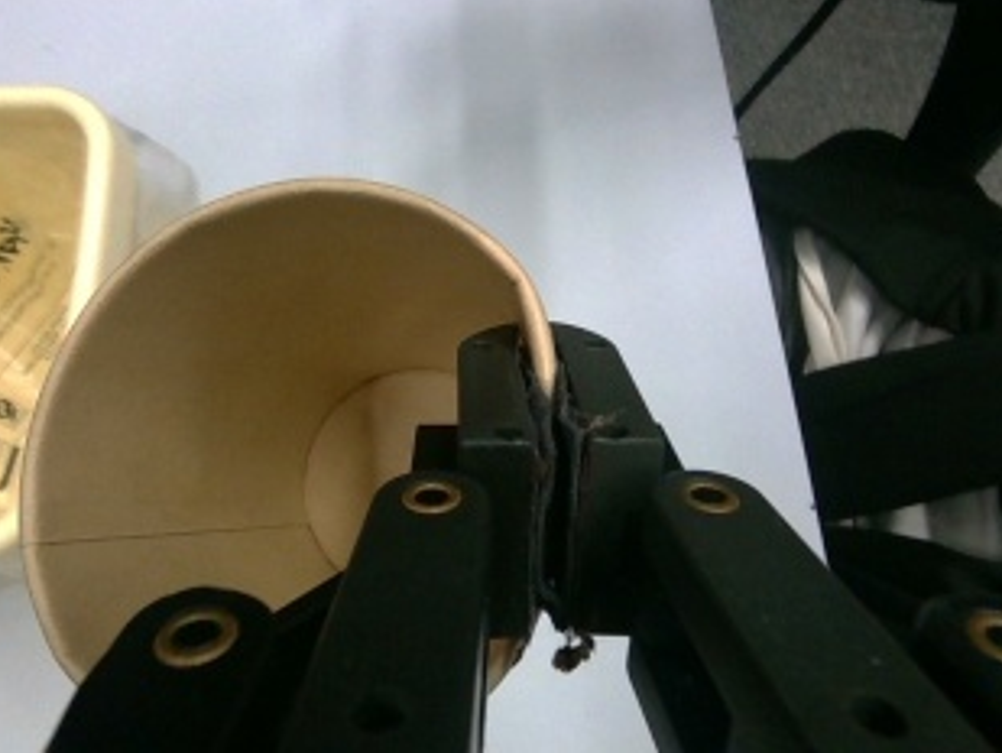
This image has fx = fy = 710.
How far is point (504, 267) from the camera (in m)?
0.104
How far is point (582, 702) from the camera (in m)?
0.303
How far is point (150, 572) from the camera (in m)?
0.138
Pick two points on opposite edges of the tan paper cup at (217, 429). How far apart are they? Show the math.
Physical size ≈ 8.7 cm
Edges: (34, 594), (459, 214)
Size in the image = √((459 − 34)² + (594 − 214)²) = 570 px
